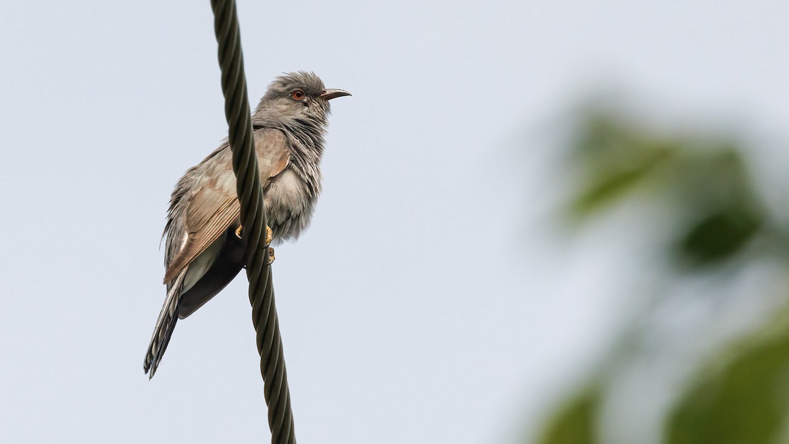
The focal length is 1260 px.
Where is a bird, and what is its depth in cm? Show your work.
Location: (218, 204)
Opposite edges: (143, 368), (323, 83)
Size in pixels = √((323 - 143)² + (368 - 83)²) = 337 px
Real size ≈ 20.5 cm
Depth = focal length · real size / size in pixels = 1260 · 20.5 / 337 = 76.6 cm
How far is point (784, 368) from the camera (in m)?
0.364
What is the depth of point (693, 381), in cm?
36.8
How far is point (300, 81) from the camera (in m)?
0.914
